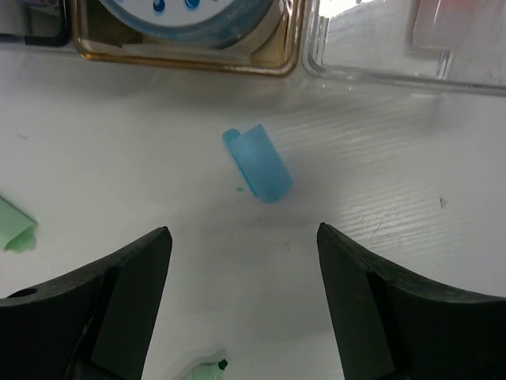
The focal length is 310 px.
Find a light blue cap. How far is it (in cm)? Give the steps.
Pixel: (257, 165)
Edge pixels: (242, 133), (280, 198)
Apparent size = sqrt((280 - 242)^2 + (198 - 133)^2) = 75 px
Actual size ≈ 4.1 cm
Distance from the camera = focal length * actual size / apparent size = 310 * 4.1 / 75 = 16.9 cm
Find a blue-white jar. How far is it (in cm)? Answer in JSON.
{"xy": [190, 14], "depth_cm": 9.3}
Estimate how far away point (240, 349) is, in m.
0.215
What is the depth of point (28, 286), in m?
0.219
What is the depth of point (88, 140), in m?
0.185
